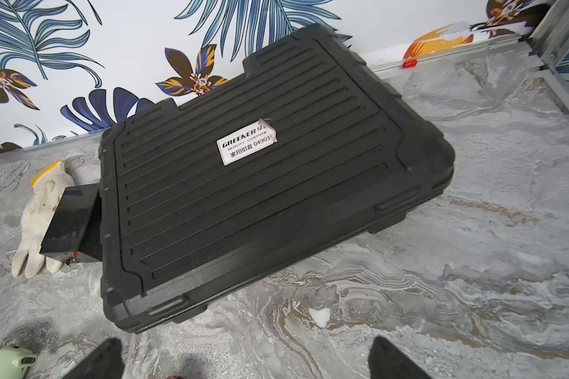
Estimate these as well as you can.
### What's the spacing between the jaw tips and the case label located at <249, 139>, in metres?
0.230 metres away.

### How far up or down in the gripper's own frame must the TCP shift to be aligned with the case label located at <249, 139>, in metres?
Shift 0.025 metres up.

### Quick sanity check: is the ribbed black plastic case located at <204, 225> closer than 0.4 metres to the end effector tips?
Yes.

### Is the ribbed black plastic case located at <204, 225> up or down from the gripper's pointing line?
It's down.

